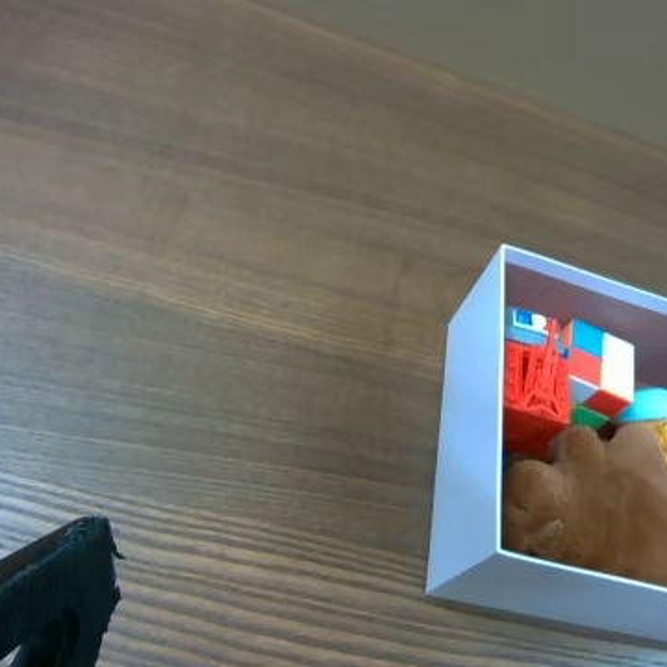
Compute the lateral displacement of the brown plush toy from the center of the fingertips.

About 10.3cm to the right, I think.

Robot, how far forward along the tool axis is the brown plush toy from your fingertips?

It's 17.0cm.

